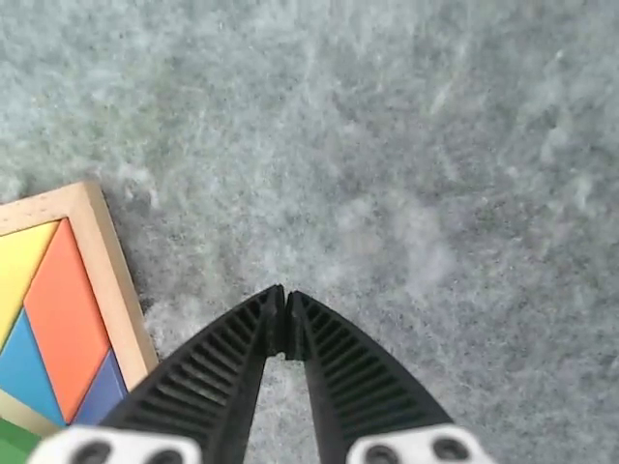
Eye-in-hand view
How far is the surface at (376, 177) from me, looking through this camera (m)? 0.144
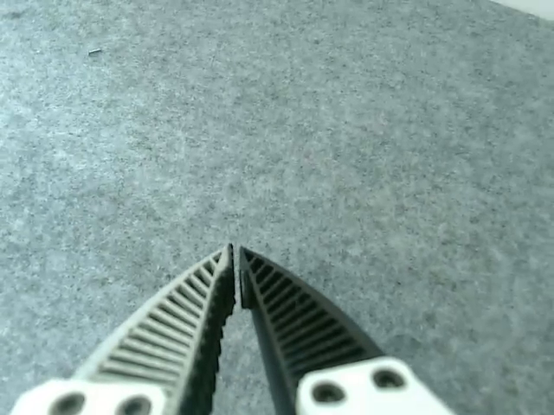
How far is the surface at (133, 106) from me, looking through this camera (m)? 0.225
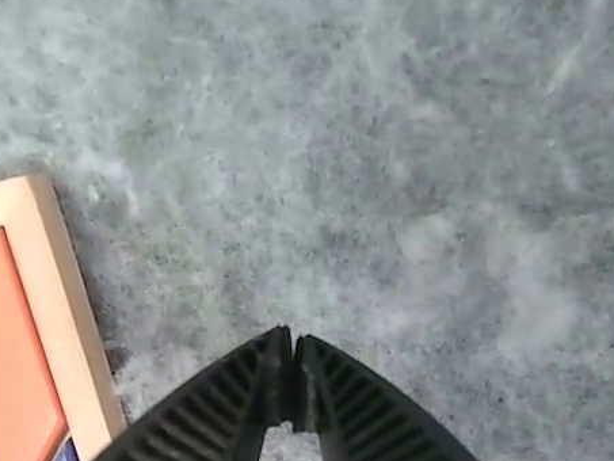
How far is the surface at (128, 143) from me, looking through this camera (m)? 0.146
